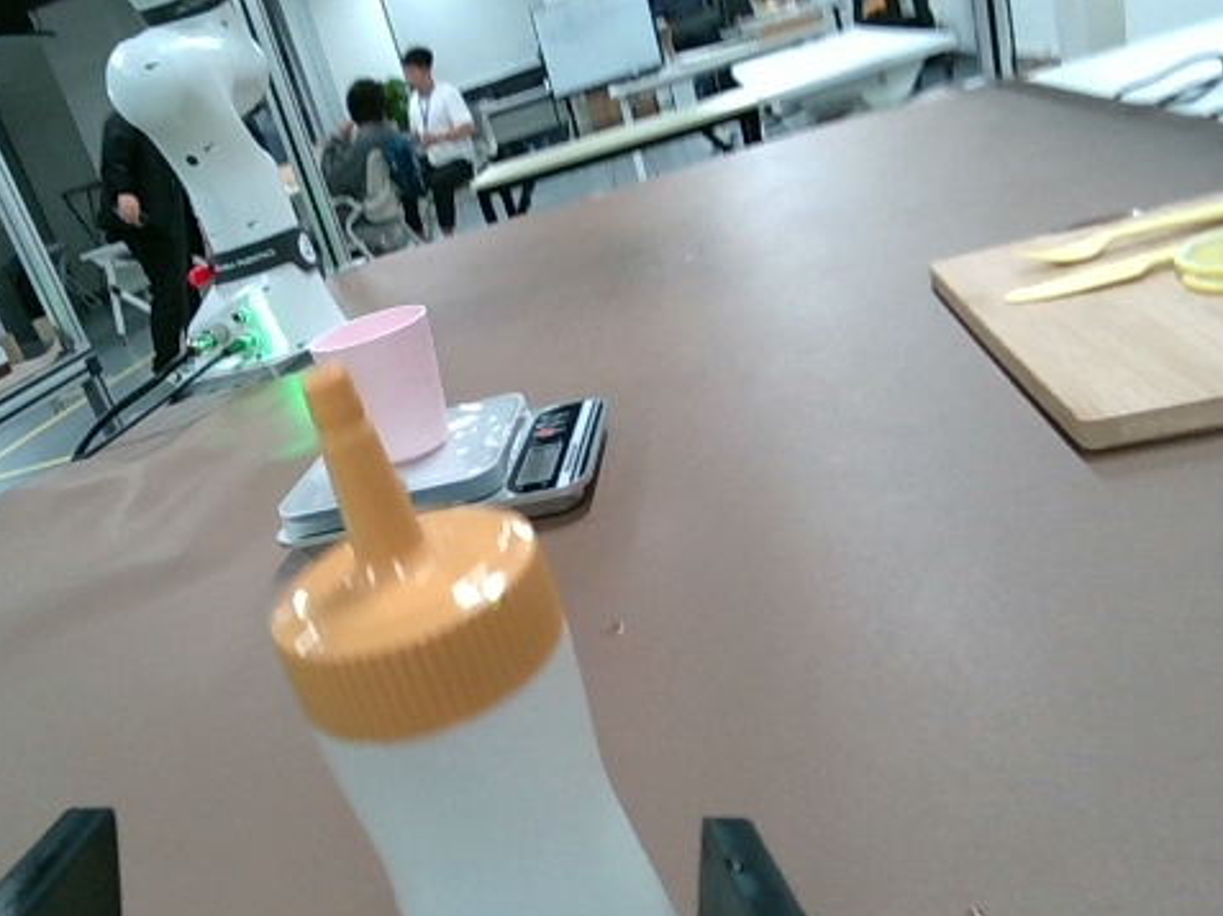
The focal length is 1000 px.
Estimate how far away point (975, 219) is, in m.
0.869
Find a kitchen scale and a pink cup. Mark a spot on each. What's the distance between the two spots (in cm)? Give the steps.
Kitchen scale: pixel (519, 458), depth ≈ 62.2 cm
Pink cup: pixel (388, 352), depth ≈ 58.6 cm
Gap across the image ≈ 9.9 cm
Depth gap = 62.2 - 58.6 = 3.6 cm
Total distance = sqrt(gap across the image^2 + depth gap^2) = sqrt(9.9^2 + 3.6^2) = 10.5 cm
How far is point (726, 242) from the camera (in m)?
1.089
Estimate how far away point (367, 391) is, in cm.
59.6
